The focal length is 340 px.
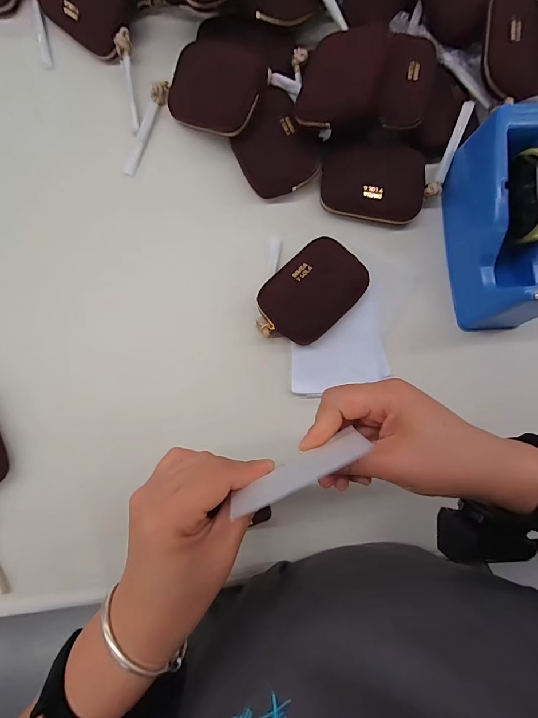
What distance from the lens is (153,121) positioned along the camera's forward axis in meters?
0.409

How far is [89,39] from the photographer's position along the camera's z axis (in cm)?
40.5

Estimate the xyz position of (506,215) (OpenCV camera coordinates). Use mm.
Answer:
(225, -136, 324)

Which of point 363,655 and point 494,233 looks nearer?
point 363,655

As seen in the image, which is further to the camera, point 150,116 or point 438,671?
point 150,116

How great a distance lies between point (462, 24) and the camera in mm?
400

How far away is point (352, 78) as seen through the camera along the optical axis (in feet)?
1.091

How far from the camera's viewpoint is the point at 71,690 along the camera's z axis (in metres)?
0.199

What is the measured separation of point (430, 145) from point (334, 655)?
49.1 centimetres

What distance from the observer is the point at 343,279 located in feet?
1.220

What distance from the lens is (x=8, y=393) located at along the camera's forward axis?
0.402 meters

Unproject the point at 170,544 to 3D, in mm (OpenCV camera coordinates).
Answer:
(-52, 98, 181)

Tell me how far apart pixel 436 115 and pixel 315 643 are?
1.725 feet

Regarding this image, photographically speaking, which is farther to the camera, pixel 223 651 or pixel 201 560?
pixel 223 651

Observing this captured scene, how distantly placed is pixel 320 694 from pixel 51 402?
41.7cm

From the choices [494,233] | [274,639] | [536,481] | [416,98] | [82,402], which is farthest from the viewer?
[82,402]

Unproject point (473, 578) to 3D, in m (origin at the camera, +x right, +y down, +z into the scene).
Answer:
(0.149, 0.160, 0.249)

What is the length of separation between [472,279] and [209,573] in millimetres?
366

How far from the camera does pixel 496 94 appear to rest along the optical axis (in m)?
0.377

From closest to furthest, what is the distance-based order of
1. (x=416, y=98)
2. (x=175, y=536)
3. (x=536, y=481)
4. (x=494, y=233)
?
(x=175, y=536) → (x=536, y=481) → (x=494, y=233) → (x=416, y=98)

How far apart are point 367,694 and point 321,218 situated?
15.91 inches

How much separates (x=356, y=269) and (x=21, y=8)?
1.728 feet

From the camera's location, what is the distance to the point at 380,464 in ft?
0.697
